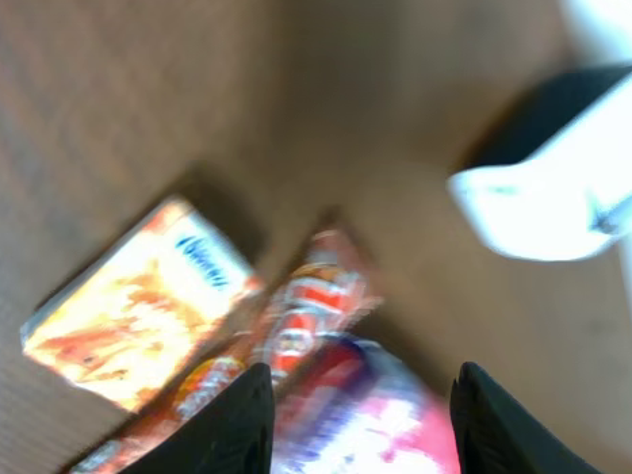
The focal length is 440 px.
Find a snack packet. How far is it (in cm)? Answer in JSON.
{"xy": [117, 332], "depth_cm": 16.5}
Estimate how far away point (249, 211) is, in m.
0.215
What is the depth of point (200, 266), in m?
0.175
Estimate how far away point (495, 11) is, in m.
0.278
